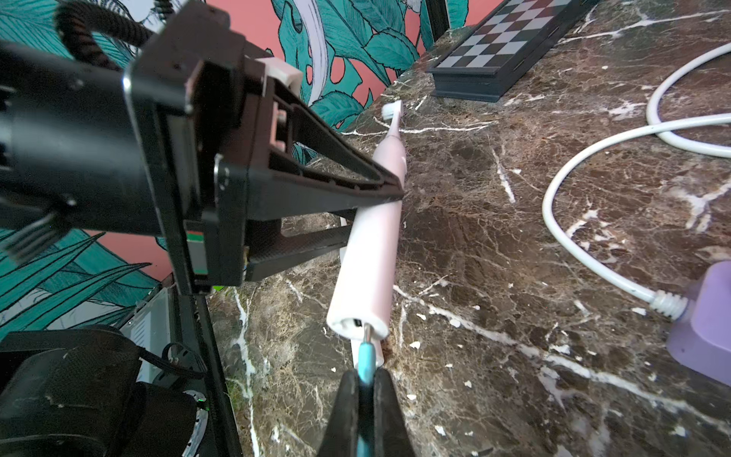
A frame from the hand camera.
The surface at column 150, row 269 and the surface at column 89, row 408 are 36 cm apart.
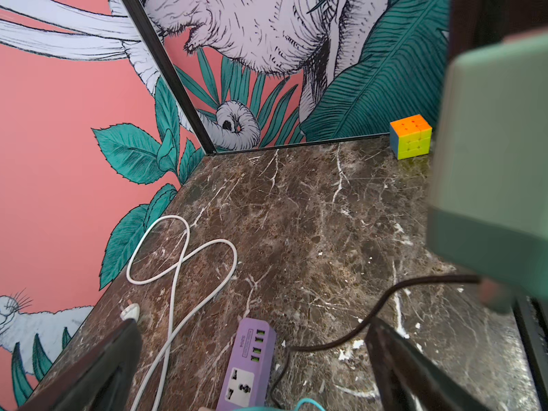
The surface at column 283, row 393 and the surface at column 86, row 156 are 61 cm apart.
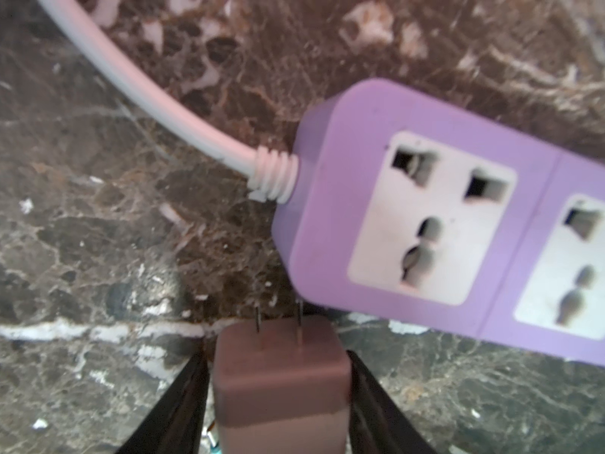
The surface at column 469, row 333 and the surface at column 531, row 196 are 4 cm apart.
